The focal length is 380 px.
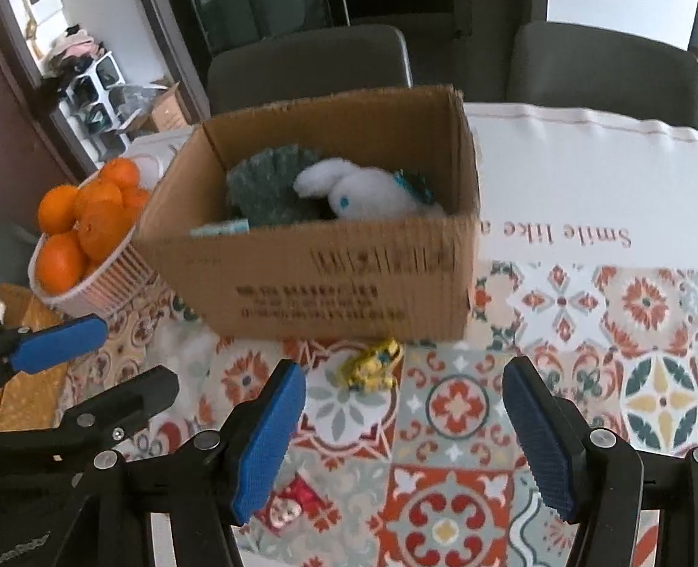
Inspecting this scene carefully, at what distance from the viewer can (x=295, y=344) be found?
13.29 inches

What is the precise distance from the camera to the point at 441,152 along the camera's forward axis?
1.003ft

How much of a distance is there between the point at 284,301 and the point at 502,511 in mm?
222

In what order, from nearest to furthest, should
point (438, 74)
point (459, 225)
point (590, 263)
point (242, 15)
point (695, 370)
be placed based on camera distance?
point (459, 225)
point (695, 370)
point (590, 263)
point (242, 15)
point (438, 74)

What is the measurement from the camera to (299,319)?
29.2 centimetres

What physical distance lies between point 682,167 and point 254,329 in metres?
0.572

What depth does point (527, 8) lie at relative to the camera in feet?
3.024

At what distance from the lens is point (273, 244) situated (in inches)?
8.37

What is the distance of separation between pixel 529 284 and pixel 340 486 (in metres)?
0.240

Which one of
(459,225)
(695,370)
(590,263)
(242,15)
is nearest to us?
(459,225)

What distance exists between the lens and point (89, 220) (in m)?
0.338

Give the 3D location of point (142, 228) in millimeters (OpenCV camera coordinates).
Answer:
(-152, -38, 243)

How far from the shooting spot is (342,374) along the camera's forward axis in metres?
0.293

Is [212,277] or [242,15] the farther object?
[242,15]

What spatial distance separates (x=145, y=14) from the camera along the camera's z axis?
1.138 m

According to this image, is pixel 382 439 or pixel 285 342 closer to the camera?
pixel 382 439

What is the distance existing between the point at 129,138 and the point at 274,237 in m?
1.815

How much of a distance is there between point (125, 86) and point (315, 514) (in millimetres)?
1864

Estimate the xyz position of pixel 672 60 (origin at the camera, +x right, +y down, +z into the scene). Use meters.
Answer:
(0.526, -0.376, 0.366)

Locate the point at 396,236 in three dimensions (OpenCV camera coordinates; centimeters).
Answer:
(2.4, -2.5, 19.4)

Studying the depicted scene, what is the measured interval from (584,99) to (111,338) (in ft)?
2.480

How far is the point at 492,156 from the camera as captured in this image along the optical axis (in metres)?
0.420

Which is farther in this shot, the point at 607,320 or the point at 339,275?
the point at 607,320
